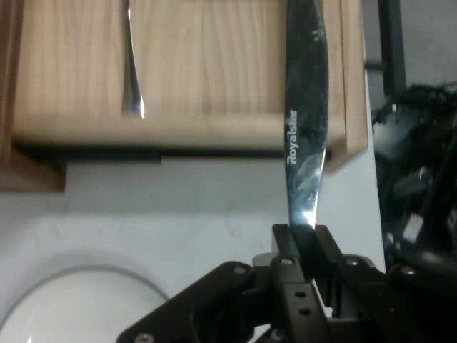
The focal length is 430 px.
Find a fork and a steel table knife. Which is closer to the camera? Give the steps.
Fork: pixel (132, 79), depth ≈ 44.1 cm
Steel table knife: pixel (304, 121), depth ≈ 17.4 cm
Depths: 17.4 < 44.1
Answer: steel table knife
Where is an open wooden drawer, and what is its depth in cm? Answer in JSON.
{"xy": [178, 131], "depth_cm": 35.5}
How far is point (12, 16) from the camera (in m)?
0.348
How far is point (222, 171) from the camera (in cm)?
43.4
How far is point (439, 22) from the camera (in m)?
1.203
